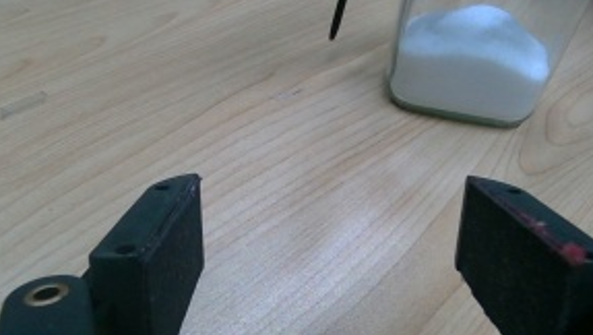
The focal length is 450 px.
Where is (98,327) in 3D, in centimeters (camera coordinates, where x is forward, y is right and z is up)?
(6.2, -2.8, -2.3)

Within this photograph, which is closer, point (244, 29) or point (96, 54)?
point (96, 54)

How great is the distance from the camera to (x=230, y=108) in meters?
0.217

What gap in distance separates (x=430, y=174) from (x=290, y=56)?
0.110m

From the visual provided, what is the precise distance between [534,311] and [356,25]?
24.5 centimetres

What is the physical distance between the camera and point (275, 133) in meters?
0.205

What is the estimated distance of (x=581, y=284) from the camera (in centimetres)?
6.4

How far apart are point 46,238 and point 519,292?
0.148m

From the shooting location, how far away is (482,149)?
204 mm

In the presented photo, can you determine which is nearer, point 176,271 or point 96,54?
point 176,271

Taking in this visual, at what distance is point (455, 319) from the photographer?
0.461ft

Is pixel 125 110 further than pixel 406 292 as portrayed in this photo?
Yes

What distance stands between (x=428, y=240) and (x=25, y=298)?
0.435ft

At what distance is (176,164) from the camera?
185 millimetres

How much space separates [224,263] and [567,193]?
14.3 centimetres

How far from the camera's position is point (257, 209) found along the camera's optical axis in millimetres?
169

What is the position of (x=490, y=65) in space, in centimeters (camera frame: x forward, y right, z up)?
(19.6, 8.4, 4.4)

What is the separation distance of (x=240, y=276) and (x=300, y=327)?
2.7 centimetres

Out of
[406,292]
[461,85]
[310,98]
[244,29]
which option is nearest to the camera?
[406,292]

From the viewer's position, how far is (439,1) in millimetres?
187

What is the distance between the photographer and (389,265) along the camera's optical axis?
0.154 meters

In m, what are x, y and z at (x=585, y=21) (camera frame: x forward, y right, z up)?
(0.316, 0.200, 0.101)

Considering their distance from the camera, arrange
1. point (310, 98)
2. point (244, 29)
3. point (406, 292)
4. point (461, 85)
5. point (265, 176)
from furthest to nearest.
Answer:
point (244, 29)
point (310, 98)
point (461, 85)
point (265, 176)
point (406, 292)
